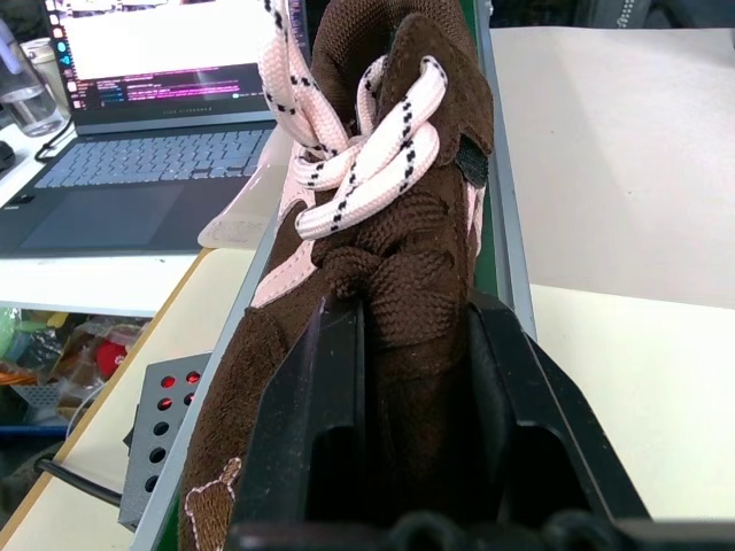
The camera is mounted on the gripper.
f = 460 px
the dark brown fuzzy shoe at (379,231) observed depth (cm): 8.2
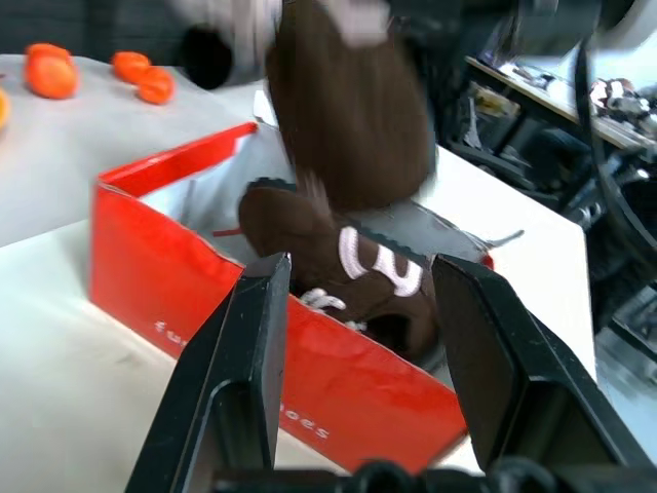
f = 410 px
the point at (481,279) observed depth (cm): 8.0
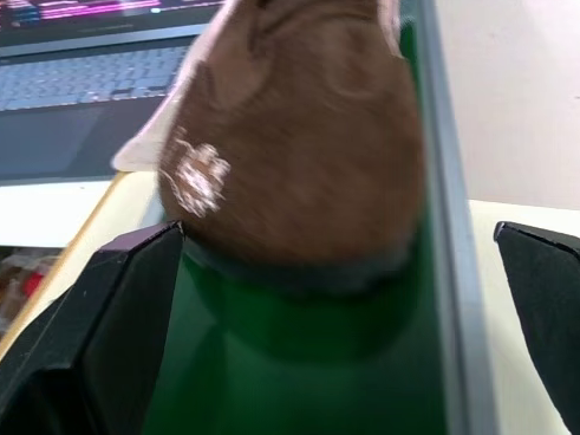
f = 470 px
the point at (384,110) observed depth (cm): 10.3
